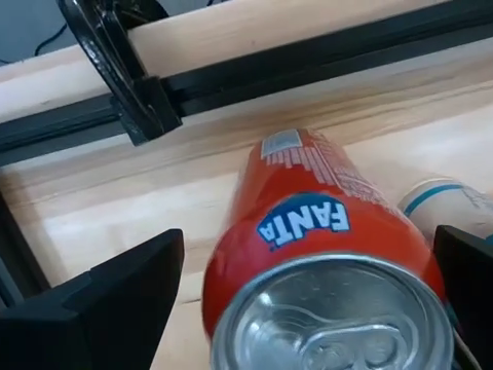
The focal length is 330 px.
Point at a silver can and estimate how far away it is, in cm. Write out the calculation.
Position in the image: (337, 311)
Endpoints: (225, 311), (444, 311)
Size in the image = 444 − 225 = 219 px
Actual size ≈ 4.9 cm
Distance = focal length × actual size ÷ size in the image = 330 × 4.9 ÷ 219 = 7.4 cm
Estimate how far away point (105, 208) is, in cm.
19.7
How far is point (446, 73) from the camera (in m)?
0.172
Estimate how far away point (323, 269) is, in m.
0.071
